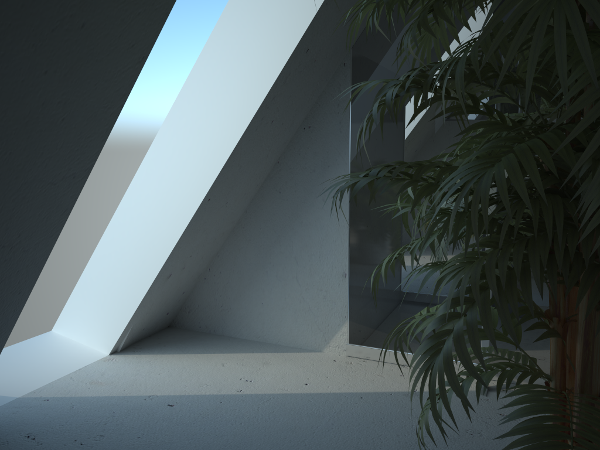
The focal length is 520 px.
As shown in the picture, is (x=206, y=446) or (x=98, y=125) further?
(x=206, y=446)

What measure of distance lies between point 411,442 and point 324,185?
1125mm

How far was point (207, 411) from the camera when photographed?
1884 mm

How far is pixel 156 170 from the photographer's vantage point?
2160 mm

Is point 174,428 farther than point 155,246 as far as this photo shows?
No

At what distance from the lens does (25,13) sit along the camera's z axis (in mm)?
969

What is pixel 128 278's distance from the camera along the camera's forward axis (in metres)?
2.30

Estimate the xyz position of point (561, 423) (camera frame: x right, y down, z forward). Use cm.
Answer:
(46, 35, 92)

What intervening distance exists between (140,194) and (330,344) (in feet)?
3.58

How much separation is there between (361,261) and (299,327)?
459mm

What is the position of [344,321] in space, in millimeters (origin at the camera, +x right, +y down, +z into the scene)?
(205, 443, 2372)

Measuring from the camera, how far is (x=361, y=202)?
7.44ft

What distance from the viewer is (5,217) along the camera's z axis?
1287 mm

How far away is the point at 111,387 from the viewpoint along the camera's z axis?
2075 millimetres

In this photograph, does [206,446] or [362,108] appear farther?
[362,108]

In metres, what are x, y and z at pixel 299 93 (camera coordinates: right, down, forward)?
(0.00, -0.54, 2.12)

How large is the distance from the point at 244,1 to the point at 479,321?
56.9 inches

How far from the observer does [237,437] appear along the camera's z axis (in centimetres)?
170

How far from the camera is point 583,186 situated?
679mm

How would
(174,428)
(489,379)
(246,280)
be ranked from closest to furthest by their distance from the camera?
(489,379)
(174,428)
(246,280)

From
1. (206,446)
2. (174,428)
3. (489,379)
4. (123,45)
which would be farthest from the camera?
(174,428)

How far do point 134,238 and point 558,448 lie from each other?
1.90 m

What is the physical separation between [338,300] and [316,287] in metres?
0.12
